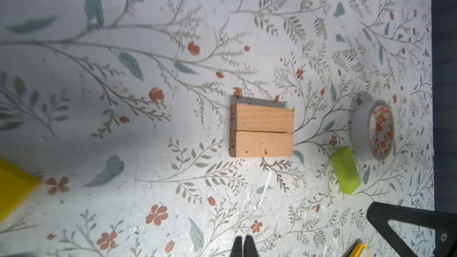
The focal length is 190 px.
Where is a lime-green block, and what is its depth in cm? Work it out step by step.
Position in the image: (342, 158)
Edges: (335, 173), (356, 167)
Size in pixels = √((356 − 335)² + (173 − 167)²) = 22 px
Physical size ≈ 3.3 cm
Depth = focal length × physical size ÷ size in pixels = 190 × 3.3 ÷ 22 = 28.5 cm
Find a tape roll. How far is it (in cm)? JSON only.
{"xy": [377, 141], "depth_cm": 33.3}
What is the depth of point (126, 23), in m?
0.145
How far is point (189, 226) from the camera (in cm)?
17.0
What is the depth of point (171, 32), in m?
0.161
